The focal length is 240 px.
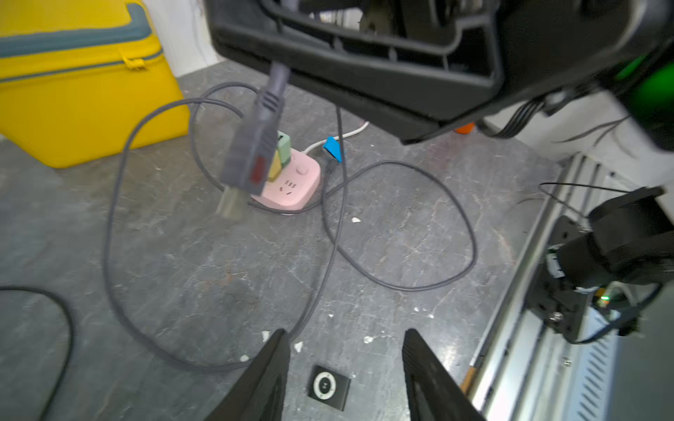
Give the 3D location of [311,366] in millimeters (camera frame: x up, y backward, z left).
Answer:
(-170, -269, 36)

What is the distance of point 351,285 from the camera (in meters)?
0.321

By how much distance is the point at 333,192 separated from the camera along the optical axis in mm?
392

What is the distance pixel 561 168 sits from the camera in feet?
1.687

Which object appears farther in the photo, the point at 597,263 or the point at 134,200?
the point at 134,200

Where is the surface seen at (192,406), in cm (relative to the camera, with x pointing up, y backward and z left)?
(-18.8, -23.7, 15.2)

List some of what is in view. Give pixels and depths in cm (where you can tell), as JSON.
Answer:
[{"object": "table", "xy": [218, 292], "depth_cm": 29.3}, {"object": "pink power strip", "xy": [292, 185], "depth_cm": 35.4}, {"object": "grey cable", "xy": [109, 233]}, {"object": "green-and-yellow adapter", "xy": [281, 154]}]

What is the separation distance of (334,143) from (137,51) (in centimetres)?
28.3

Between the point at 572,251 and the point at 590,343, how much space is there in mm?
120

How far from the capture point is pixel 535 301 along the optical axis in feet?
1.097

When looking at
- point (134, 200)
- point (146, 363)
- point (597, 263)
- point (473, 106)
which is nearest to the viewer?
point (473, 106)

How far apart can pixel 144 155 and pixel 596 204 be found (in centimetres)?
82.3

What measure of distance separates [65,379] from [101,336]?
0.039m

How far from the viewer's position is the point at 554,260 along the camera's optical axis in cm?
36.1

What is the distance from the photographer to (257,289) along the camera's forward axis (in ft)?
0.987

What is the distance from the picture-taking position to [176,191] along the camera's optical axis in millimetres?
353

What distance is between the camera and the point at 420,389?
0.075m

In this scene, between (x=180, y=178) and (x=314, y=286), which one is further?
(x=180, y=178)
